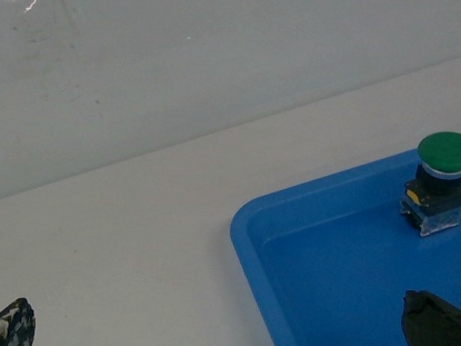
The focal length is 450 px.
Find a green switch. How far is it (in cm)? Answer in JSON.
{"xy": [448, 152], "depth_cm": 30.5}
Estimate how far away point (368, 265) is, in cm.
34.3
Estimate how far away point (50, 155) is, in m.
0.503
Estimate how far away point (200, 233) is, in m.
0.400
